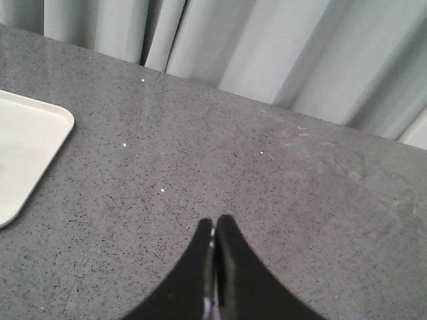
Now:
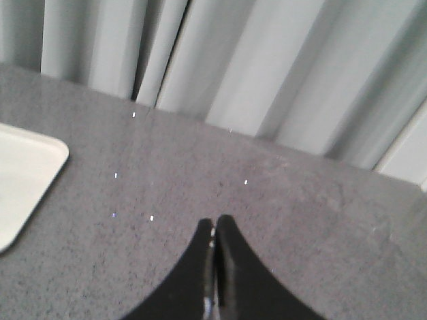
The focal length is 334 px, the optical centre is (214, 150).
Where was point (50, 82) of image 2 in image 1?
[54, 46]
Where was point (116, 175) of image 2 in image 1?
[124, 145]
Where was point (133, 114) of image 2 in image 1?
[142, 80]
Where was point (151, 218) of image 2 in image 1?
[162, 190]
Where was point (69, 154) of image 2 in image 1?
[74, 122]
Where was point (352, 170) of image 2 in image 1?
[374, 140]
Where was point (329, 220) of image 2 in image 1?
[349, 193]
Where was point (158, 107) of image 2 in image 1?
[168, 73]
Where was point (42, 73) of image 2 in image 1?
[45, 36]
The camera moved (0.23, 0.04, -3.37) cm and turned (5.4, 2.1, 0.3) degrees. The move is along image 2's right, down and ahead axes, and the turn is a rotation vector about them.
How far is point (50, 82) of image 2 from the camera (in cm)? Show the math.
Same point in image 1: (54, 46)
Lens distortion: small
With the camera's turn undone = (54, 46) rotated by (-5.4, -2.1, -0.3) degrees = (42, 79)
Parallax in x = 42 - 50 = -8 px, too small to triangulate
Depth by eye ~ 68.0 cm
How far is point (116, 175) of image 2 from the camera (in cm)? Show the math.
Same point in image 1: (124, 145)
Lens distortion: small
With the camera's turn undone = (124, 145) rotated by (-5.4, -2.1, -0.3) degrees = (110, 177)
Parallax in x = 110 - 116 = -6 px, too small to triangulate
Depth by eye ~ 53.3 cm
